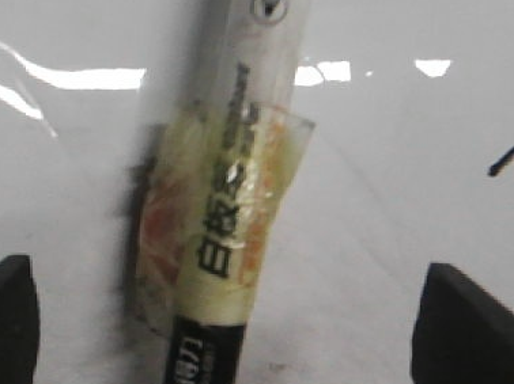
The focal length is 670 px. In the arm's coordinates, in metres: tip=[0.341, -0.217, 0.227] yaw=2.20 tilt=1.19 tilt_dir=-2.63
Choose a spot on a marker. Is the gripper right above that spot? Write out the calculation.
Marker: pixel (246, 116)
Spot straight below the gripper: (216, 329)
Error right in the picture ~ -0.005 m (measured in the arm's xy plane; from this camera angle, the point appears right of the landing spot)
Error up in the picture ~ 0.026 m
Picture right, in the arm's axes = (cos(yaw), sin(yaw)) = (cos(2.20), sin(2.20)) = (-0.589, 0.808)
Picture up, in the arm's axes = (-sin(yaw), cos(yaw)) = (-0.808, -0.589)
Move = error right * picture right + error up * picture up = -0.005 * (-0.589, 0.808) + 0.026 * (-0.808, -0.589) = (-0.018, -0.019) m
Goal = tip + move = (0.341, -0.217) + (-0.018, -0.019) = (0.323, -0.236) m
Length of the move = sqrt((-0.018)**2 + (-0.019)**2) = 0.026 m
Lined up (within 0.02 m)? 0.026 >= 0.02, so no
